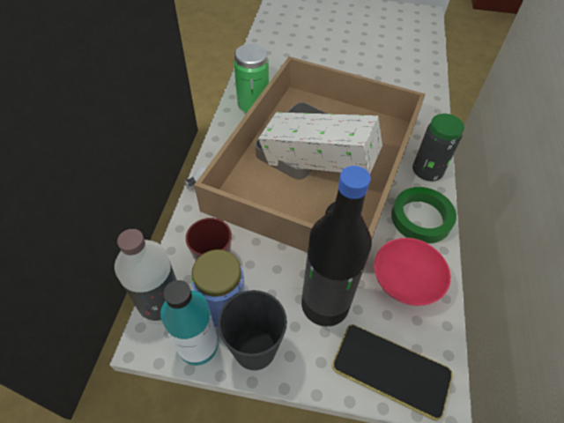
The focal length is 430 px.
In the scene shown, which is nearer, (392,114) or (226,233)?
(226,233)

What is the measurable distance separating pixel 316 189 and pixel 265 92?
8.87 inches

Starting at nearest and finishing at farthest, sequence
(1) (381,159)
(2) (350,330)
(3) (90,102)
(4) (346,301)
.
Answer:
(4) (346,301)
(2) (350,330)
(1) (381,159)
(3) (90,102)

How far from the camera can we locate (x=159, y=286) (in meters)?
0.57

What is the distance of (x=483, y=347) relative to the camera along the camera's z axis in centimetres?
107.8

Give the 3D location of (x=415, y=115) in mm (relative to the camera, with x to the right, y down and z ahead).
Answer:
(257, -186, 830)

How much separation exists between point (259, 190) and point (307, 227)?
6.56 inches

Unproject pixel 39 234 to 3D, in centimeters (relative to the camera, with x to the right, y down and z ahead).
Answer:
(-50.5, 4.9, 89.6)

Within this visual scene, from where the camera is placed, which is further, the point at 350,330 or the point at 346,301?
the point at 350,330

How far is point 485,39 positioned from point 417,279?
2057mm

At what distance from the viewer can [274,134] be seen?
78.4cm

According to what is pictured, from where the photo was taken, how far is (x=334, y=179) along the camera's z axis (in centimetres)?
82.4

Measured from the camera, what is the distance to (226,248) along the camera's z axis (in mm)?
627

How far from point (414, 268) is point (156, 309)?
16.18 inches

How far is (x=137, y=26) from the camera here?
1167mm

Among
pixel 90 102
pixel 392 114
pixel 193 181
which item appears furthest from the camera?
pixel 90 102

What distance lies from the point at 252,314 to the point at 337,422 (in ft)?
2.36

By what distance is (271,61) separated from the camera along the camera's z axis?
1.05m

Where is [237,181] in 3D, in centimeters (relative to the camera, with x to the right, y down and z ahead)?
(-8.4, -5.8, 81.6)

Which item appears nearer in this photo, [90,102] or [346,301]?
[346,301]

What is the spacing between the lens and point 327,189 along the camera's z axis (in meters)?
0.81

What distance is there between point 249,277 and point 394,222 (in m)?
0.27

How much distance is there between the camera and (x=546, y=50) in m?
0.99
